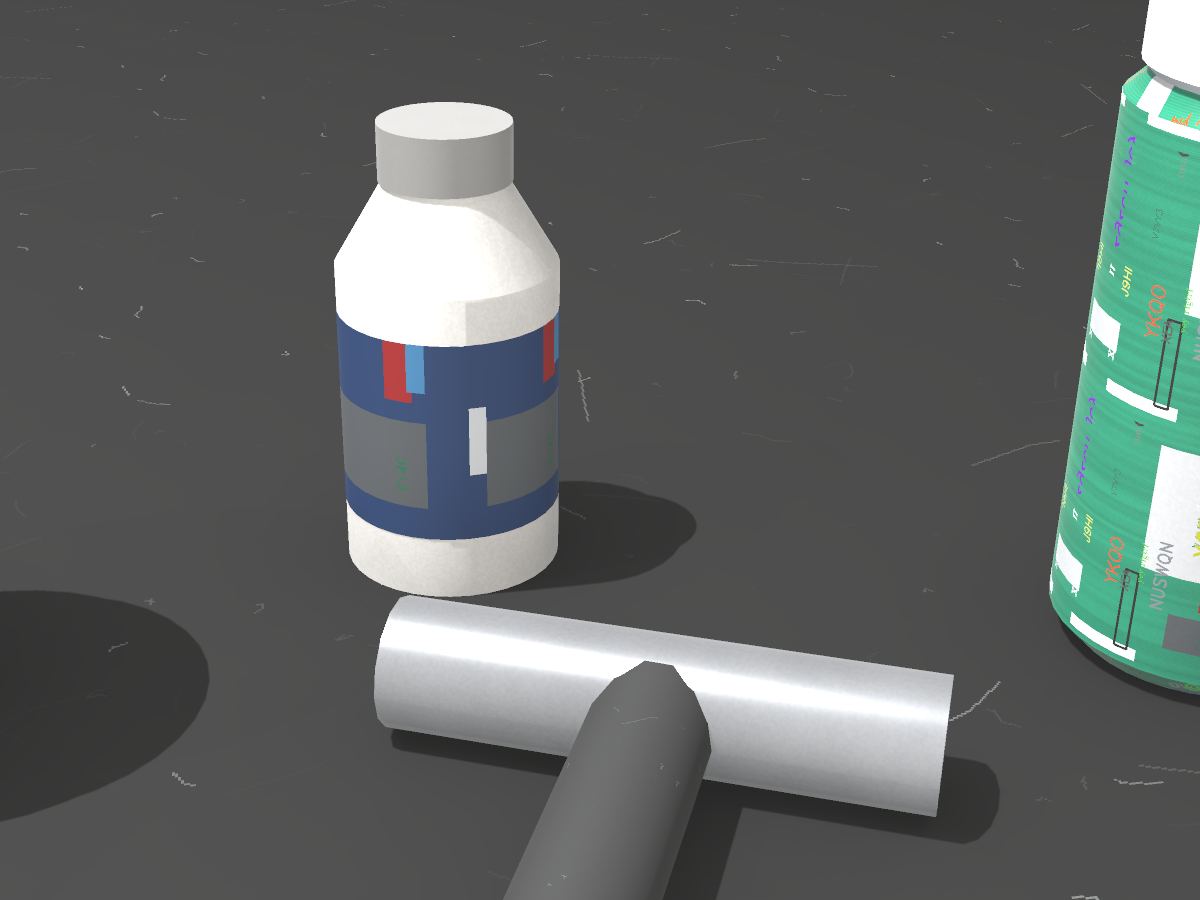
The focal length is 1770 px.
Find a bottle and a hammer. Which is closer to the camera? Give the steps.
Bottle: pixel (449, 361), depth ≈ 38.2 cm
Hammer: pixel (654, 729), depth ≈ 32.0 cm
Compare the depths: 32.0 < 38.2
Answer: hammer
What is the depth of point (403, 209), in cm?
38.0
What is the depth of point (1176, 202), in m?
0.336
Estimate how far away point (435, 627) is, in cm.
34.8
